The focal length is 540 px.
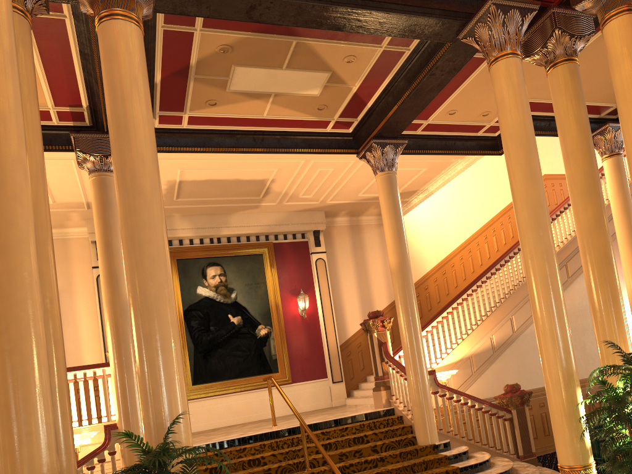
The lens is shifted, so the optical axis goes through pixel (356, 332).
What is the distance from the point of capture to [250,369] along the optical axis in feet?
40.8

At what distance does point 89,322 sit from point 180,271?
219 cm

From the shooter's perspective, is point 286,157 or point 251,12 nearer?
point 251,12

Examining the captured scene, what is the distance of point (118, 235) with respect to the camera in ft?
23.5

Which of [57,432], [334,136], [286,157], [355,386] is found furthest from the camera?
[355,386]

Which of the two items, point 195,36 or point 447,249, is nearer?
point 195,36

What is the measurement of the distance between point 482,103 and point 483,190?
24.3 ft

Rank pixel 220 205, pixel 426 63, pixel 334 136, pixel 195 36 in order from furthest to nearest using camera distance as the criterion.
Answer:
pixel 220 205, pixel 334 136, pixel 426 63, pixel 195 36

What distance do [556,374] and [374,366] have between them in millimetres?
4613

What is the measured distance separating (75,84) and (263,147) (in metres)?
2.76

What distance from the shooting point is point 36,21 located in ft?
17.6

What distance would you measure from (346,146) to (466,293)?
3.73 metres

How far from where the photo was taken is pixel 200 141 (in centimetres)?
811

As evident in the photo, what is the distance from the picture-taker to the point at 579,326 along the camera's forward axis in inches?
459

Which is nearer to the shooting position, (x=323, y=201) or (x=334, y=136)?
(x=334, y=136)

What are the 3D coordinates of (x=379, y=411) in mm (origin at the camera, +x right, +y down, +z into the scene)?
(397, 1375, 9368)

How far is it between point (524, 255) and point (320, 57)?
362 cm

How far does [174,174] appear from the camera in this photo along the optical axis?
32.0 feet

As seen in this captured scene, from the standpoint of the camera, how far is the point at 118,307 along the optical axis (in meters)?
7.00

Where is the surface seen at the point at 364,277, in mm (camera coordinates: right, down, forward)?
(142, -1447, 14073)

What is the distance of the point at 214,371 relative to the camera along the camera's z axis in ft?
39.7

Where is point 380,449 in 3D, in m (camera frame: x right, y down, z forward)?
(0.37, 1.81, 8.34)

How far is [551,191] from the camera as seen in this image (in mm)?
16826
